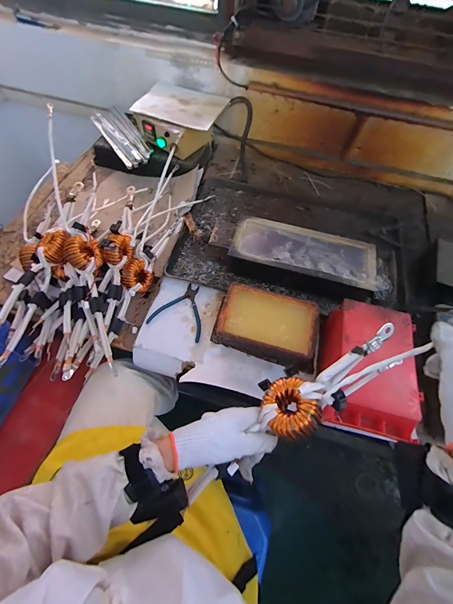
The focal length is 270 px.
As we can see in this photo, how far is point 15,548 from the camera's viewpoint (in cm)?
26.6

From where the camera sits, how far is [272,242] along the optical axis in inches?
26.50

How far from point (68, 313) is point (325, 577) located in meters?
1.336

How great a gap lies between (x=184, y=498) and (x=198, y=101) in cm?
107.0

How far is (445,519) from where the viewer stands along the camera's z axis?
0.261 meters

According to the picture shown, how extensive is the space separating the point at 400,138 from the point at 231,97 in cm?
55.5

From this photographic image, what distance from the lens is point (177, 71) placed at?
0.863 m

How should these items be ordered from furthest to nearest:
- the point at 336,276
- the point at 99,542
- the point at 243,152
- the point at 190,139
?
the point at 243,152 → the point at 190,139 → the point at 336,276 → the point at 99,542

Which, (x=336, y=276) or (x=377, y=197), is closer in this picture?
(x=336, y=276)

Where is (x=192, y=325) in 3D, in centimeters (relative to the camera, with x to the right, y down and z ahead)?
(-7.7, 5.4, 63.5)

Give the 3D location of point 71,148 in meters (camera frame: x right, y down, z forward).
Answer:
(-0.692, -0.686, 1.227)

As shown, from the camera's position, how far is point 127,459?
33.6 cm

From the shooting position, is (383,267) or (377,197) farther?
(377,197)

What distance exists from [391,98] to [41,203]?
1070 mm

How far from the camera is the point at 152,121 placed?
0.836 metres

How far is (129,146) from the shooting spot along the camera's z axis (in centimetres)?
87.8

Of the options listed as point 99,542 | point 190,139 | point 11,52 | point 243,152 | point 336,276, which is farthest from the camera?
point 11,52

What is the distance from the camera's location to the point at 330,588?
3.368 ft

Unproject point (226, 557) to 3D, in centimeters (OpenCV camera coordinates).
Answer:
(0.1, 37.1, 40.4)

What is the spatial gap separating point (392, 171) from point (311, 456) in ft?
4.212

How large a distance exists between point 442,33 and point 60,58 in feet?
4.026

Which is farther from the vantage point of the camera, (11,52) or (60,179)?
(11,52)

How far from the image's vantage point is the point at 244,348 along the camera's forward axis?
23.23 inches
